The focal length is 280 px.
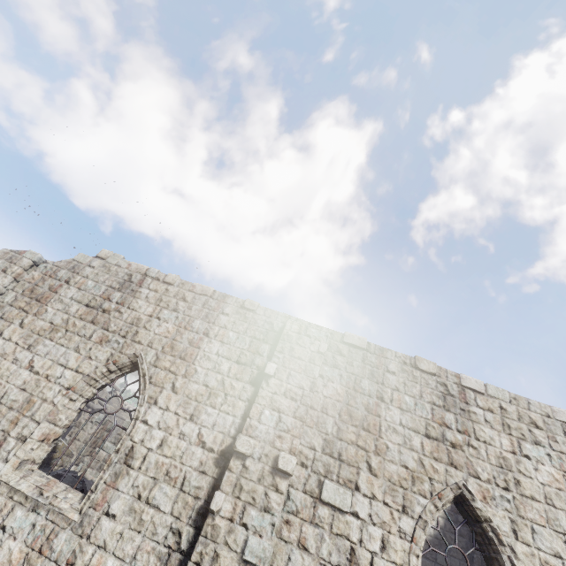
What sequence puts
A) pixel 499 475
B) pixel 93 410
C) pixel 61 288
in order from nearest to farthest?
1. pixel 499 475
2. pixel 61 288
3. pixel 93 410

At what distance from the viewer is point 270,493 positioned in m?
5.64

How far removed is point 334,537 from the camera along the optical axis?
5500mm

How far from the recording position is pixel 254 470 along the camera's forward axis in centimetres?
589

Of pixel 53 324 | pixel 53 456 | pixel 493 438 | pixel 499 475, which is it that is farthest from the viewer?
pixel 53 456

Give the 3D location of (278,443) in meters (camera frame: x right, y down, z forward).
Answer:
(-0.11, 3.53, 6.22)

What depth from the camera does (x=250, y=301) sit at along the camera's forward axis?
29.2 feet

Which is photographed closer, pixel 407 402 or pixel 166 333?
pixel 407 402

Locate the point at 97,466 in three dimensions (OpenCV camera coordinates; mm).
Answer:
(-9207, 9119, 14062)

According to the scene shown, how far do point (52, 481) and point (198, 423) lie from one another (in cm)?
320

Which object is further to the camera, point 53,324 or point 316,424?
point 53,324

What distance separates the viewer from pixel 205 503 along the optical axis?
5.73 meters

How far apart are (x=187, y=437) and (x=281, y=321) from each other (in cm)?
383

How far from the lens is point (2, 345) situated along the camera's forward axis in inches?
301

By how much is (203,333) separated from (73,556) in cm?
488

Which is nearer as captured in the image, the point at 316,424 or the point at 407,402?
the point at 316,424

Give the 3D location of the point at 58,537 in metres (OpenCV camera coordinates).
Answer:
(-4.26, 4.83, 5.38)

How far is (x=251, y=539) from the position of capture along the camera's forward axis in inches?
201

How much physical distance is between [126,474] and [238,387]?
2.85m

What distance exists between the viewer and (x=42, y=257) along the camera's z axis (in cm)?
934

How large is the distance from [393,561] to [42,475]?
7.47 metres

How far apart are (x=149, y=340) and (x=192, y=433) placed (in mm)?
2887

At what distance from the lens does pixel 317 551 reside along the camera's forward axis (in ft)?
17.6
